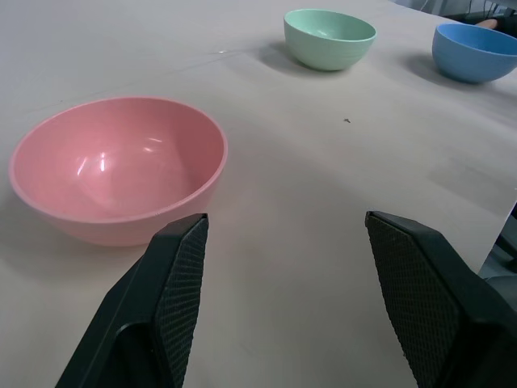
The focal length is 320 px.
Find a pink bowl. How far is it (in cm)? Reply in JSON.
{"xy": [117, 166], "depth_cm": 25.3}
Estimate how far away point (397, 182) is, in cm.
29.1
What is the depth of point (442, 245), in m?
0.07
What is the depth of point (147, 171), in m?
0.25
